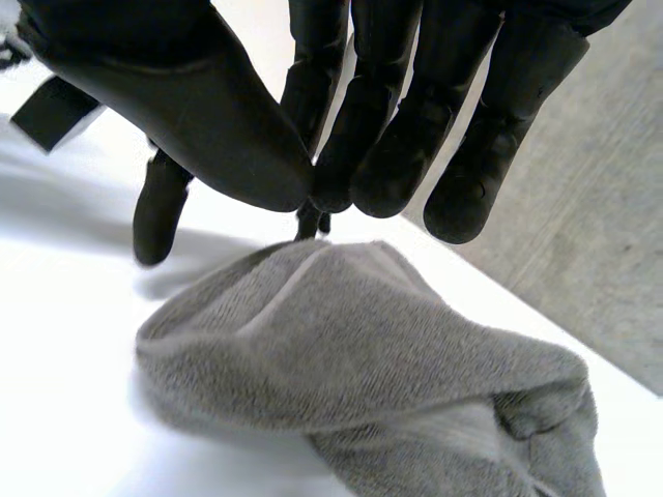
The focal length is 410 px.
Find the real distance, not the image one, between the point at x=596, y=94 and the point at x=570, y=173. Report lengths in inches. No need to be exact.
5 inches
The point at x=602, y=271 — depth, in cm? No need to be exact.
60 centimeters
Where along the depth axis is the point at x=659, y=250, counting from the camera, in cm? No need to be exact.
56 centimeters
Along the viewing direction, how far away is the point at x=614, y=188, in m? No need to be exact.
0.59 meters
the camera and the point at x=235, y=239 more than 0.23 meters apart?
yes
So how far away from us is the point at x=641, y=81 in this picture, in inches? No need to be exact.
22 inches
